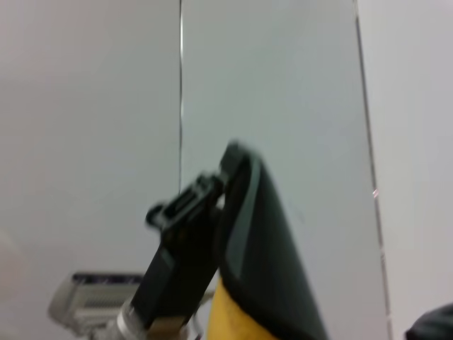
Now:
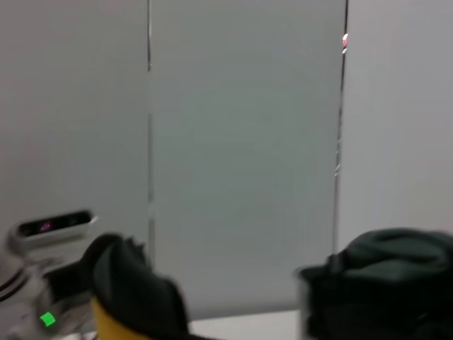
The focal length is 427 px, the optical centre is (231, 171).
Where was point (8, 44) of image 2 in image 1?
[44, 159]
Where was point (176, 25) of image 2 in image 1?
[203, 136]
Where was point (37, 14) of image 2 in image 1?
[74, 132]
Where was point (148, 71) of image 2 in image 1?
[178, 178]
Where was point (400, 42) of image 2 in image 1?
[426, 128]
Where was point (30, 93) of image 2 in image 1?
[60, 205]
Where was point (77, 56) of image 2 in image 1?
[109, 168]
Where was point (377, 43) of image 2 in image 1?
[403, 135]
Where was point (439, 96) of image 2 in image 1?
out of view
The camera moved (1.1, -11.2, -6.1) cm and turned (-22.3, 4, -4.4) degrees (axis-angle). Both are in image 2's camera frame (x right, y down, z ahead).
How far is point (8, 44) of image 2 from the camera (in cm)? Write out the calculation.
In image 1: (44, 159)
Lens distortion: small
With the camera's turn undone = (44, 159) rotated by (22.3, -4, 4.4) degrees = (-6, -41)
Disparity in y = -41 - 44 = -85 px
Pixels from centre = -41 - 171 = -212 px
Depth = (focal length × move down - pixels from centre × move ahead) / disparity = (427 × (-11.2) - (-212) × (-6.1)) / (-85) = (-4782.4 - 1293.2) / (-85) = -6075.6 / (-85) = 71.5 cm
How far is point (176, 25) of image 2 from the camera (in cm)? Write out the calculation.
In image 1: (203, 136)
Lens distortion: small
With the camera's turn undone = (203, 136) rotated by (22.3, -4, 4.4) degrees = (177, -51)
Disparity in y = -51 - 25 = -76 px
Pixels from centre = -51 - 171 = -222 px
Depth = (focal length × move down - pixels from centre × move ahead) / disparity = (427 × (-11.2) - (-222) × (-6.1)) / (-76) = (-4782.4 - 1354.2) / (-76) = -6136.6 / (-76) = 80.7 cm
